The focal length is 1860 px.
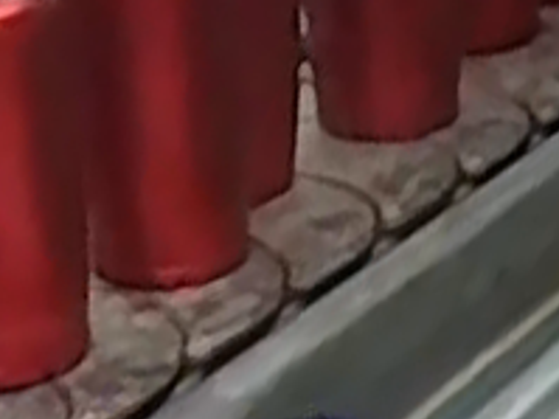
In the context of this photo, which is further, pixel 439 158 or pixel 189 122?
pixel 439 158

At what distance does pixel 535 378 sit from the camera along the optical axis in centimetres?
81.6

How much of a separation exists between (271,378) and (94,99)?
0.590 ft

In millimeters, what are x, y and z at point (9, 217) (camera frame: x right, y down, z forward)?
(-113, 3, 777)

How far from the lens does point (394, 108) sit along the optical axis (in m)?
1.051

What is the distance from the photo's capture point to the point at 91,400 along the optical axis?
767 mm

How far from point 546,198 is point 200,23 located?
0.200 m

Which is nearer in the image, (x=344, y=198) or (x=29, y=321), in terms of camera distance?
(x=29, y=321)

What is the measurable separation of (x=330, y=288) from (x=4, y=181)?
0.526 feet

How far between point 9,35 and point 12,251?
3.68 inches

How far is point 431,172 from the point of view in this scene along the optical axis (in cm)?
96.6

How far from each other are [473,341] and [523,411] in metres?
0.116

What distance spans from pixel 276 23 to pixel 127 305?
0.165m

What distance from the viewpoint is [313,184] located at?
0.999 meters

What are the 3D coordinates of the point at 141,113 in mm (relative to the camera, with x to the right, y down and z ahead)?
(-62, -43, 846)

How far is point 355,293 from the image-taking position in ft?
2.681

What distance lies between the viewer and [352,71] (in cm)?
104.0

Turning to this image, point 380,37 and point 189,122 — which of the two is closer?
point 189,122

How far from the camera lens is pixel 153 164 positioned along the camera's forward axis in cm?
86.0

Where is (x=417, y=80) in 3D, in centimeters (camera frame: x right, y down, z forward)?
(7.4, -7.0, 103.2)

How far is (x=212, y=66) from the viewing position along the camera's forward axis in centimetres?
84.4
